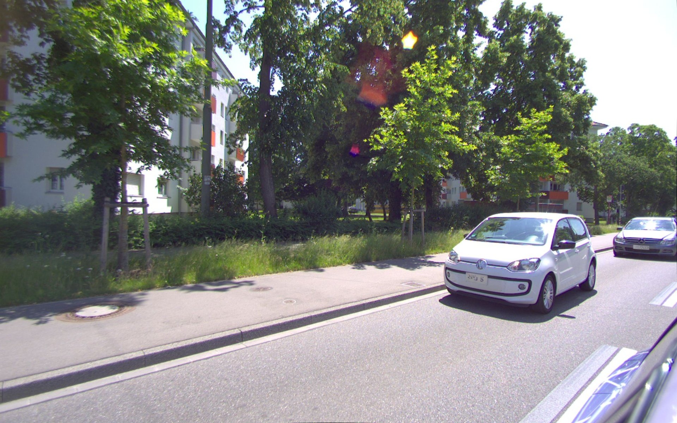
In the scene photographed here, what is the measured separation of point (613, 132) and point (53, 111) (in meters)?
56.4

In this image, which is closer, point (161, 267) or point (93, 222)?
point (161, 267)

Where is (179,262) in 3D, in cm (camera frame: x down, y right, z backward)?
(97, -281, -638)

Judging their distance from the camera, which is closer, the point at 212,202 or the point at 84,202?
the point at 84,202

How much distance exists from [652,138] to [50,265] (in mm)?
55161

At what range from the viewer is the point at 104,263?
5.75 meters

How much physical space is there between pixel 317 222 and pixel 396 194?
30.1 ft

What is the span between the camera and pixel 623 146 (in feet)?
135

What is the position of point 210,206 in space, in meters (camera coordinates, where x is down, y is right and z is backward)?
(-0.04, -4.67, -13.20)

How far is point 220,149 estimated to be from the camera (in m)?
33.8

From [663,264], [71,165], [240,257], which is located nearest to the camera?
[71,165]

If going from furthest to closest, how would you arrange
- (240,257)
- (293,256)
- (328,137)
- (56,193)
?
(328,137), (56,193), (293,256), (240,257)

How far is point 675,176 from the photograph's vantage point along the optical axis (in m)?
46.0

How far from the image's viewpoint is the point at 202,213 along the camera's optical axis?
11.4 meters

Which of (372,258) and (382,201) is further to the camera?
(382,201)

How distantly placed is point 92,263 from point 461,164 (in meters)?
16.5

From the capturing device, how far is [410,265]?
8.51m

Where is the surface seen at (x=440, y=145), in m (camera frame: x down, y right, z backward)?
(-1.85, 3.30, -10.78)

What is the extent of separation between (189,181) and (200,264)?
25.7ft

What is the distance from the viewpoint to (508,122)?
28.9 meters

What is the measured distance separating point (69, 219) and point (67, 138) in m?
4.16

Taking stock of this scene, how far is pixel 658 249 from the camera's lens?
1184 centimetres

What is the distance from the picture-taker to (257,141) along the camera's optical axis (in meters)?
12.2
